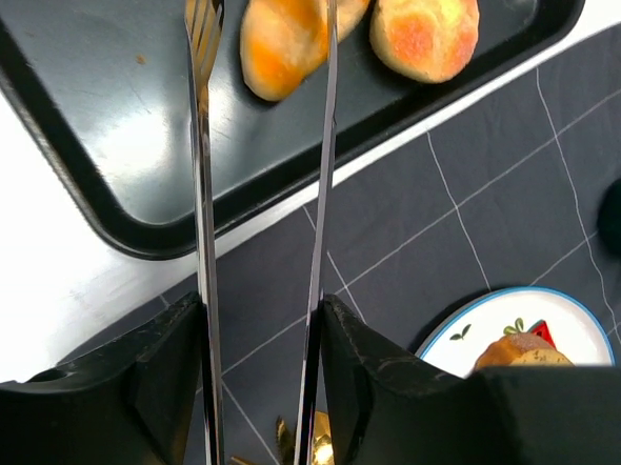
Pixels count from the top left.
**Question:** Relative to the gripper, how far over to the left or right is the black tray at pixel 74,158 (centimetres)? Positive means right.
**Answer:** -9.8

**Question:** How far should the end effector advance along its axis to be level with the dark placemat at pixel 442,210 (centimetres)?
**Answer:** 12.2

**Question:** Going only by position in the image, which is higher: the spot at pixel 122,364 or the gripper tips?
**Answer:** the gripper tips

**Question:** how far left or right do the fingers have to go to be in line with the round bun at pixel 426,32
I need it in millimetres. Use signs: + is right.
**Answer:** 87

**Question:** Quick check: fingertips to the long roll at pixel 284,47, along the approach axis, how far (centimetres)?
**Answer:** 12.9

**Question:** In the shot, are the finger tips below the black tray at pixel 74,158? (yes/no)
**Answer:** yes

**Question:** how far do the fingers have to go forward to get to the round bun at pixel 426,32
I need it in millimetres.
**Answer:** 156

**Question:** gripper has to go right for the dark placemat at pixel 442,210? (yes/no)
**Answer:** yes

